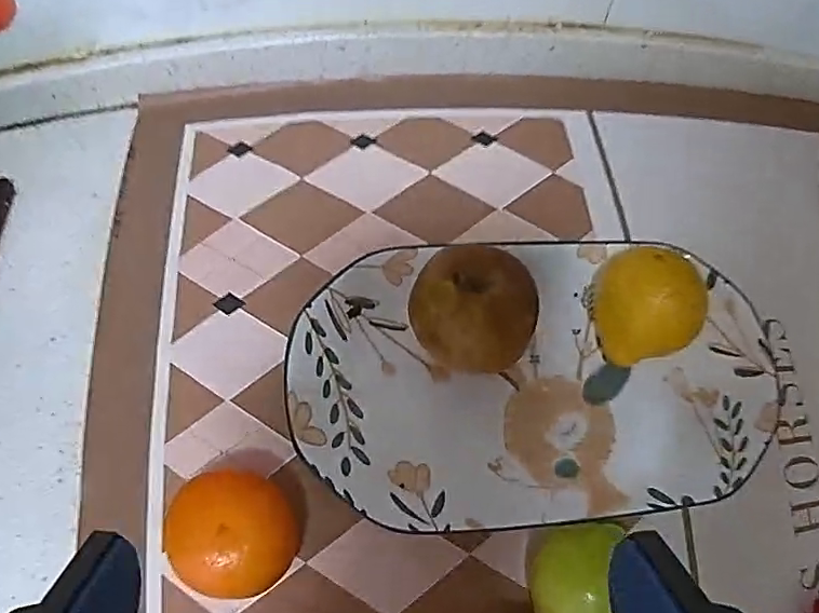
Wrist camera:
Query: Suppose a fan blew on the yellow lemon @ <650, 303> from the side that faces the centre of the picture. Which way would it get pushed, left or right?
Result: right
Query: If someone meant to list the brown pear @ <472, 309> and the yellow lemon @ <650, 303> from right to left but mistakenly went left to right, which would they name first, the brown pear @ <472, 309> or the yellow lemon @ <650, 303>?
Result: the brown pear
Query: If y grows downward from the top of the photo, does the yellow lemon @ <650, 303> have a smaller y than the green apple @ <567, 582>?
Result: yes
